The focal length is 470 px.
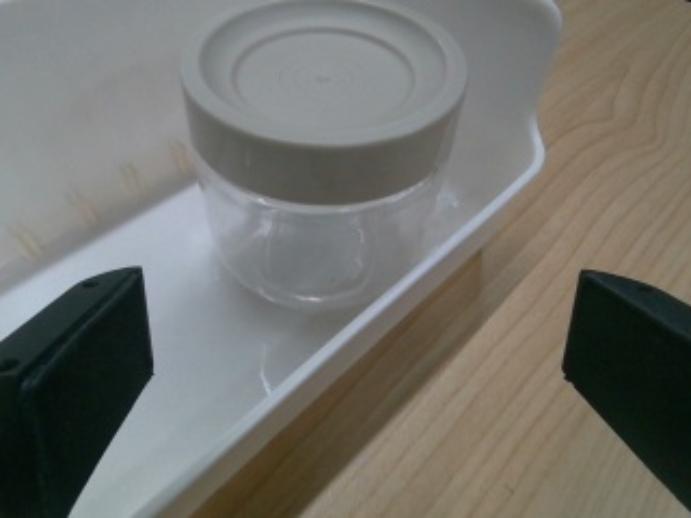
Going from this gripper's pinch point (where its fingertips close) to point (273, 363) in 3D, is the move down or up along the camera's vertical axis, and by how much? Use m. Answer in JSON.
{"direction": "down", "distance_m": 0.032}

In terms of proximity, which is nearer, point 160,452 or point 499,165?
point 160,452

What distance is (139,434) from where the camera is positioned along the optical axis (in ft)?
0.495

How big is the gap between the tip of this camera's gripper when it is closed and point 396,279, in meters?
0.082

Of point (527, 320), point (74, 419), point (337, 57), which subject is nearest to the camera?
point (74, 419)

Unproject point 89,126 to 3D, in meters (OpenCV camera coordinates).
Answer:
(-0.101, -0.052, 0.177)

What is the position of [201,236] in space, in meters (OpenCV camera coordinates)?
(-0.063, -0.010, 0.202)

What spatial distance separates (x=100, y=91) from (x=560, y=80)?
0.260 meters

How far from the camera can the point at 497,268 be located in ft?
0.666

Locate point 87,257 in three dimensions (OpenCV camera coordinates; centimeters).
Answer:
(-10.9, 0.0, 19.0)

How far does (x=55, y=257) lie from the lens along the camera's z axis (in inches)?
7.36

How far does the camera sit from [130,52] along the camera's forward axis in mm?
174

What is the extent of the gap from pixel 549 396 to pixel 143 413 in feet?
0.466

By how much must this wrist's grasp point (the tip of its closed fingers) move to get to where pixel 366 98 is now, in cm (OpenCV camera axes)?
(0.2, -5.1, 1.6)

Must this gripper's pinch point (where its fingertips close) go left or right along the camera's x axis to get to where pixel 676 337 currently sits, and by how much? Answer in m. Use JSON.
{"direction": "right", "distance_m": 0.045}

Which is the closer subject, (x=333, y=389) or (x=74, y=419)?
(x=74, y=419)

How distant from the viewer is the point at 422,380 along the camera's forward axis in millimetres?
170

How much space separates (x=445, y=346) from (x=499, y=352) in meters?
0.020

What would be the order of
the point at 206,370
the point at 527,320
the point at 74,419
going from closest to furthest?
the point at 74,419, the point at 206,370, the point at 527,320

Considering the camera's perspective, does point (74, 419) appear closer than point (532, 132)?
Yes

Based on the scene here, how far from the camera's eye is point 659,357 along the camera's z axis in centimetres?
7.4

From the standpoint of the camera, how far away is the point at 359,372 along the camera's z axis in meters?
0.170

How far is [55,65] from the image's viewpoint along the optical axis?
0.157 meters

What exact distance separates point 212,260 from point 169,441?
0.074 metres

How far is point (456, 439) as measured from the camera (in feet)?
0.521

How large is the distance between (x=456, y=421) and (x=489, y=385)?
0.019 meters

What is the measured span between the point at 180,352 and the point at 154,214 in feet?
0.233
